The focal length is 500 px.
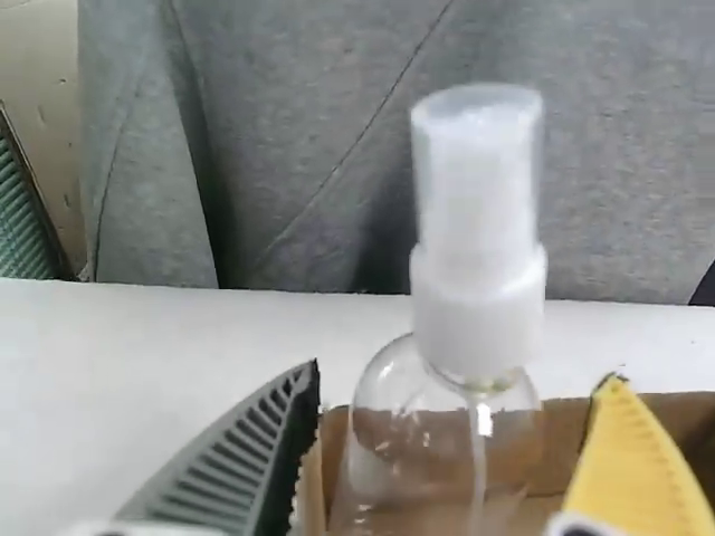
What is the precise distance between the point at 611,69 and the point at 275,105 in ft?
0.526

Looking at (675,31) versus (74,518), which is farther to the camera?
(675,31)

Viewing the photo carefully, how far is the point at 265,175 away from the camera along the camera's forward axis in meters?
0.283

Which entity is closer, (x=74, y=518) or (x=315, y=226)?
(x=74, y=518)

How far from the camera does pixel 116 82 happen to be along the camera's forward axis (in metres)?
0.250

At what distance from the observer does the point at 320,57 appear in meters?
0.242

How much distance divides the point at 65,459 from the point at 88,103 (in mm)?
174

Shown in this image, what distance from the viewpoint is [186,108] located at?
271 millimetres

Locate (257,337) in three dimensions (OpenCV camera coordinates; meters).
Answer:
(-0.048, 0.033, 0.242)

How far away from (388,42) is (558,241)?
136 mm

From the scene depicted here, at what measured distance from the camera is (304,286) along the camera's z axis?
318 millimetres

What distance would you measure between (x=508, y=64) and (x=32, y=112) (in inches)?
32.27

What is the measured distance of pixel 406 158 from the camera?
0.892 ft

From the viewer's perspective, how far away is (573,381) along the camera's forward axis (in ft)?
0.790

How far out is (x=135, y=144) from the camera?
260mm

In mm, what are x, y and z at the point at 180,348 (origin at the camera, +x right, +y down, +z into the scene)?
(-81, 37, 232)

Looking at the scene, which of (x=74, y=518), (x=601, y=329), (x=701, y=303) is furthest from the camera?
(x=701, y=303)

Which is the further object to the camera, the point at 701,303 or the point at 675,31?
the point at 701,303

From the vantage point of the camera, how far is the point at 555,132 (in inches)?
9.56

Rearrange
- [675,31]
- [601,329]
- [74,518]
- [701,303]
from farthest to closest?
[701,303]
[601,329]
[675,31]
[74,518]

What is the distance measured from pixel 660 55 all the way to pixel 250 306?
227mm

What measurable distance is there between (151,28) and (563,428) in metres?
0.252

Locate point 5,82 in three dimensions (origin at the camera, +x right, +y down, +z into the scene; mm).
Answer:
(-508, -270, 723)
